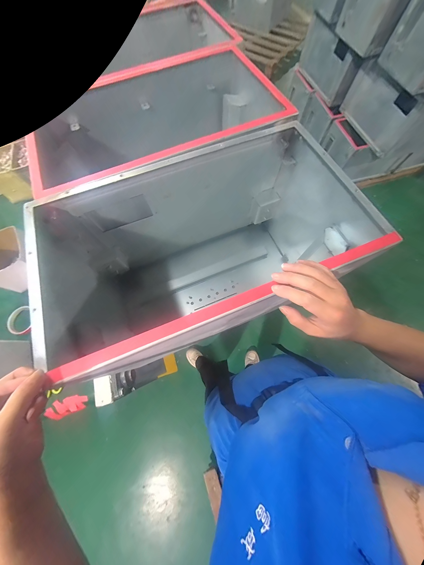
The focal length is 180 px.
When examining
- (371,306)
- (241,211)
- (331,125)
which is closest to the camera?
(241,211)

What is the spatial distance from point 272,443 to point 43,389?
271mm

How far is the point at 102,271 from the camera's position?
0.497 meters

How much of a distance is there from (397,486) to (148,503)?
4.558ft

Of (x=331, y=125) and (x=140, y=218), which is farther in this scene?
(x=331, y=125)

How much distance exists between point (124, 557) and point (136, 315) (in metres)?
1.154

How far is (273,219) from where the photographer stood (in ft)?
1.907

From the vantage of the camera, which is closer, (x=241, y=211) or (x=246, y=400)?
(x=246, y=400)

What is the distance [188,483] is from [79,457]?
0.596 metres

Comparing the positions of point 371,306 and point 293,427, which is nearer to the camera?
point 293,427

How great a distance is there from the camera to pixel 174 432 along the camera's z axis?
1229 millimetres

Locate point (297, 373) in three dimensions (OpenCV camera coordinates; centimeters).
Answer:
(17.2, 18.5, 37.3)

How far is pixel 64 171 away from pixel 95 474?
1336 millimetres

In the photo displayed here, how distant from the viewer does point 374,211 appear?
294 millimetres

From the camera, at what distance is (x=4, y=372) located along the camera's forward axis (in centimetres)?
44.9

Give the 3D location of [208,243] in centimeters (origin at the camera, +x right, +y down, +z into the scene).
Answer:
(-1.3, -14.9, 70.4)

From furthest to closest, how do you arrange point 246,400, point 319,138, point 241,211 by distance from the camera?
point 319,138 > point 241,211 > point 246,400

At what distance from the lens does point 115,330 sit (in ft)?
1.624

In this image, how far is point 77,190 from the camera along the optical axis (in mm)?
325

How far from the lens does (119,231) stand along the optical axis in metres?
0.455

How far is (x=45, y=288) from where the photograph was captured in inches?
10.83

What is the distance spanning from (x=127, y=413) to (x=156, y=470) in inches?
13.45

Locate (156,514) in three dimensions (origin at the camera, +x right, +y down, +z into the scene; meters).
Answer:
(-0.287, 1.212, 0.963)
